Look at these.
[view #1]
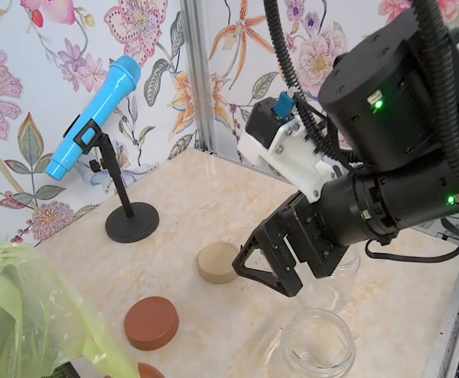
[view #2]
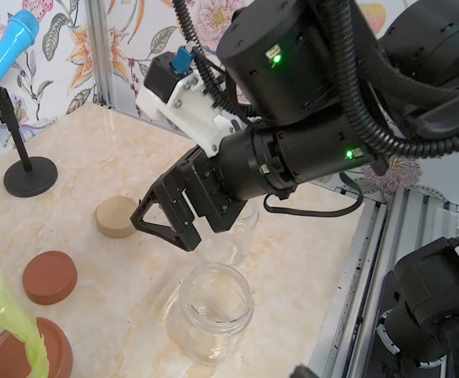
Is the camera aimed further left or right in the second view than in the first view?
right
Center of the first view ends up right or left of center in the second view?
left
